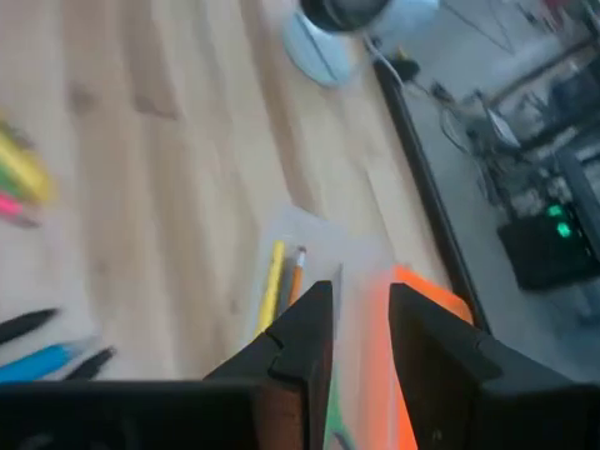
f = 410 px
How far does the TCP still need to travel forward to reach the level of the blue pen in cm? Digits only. 7.4
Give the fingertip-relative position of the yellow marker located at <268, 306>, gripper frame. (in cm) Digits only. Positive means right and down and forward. -5.3, 10.8, 17.0
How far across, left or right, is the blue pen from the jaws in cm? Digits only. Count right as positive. -15.1
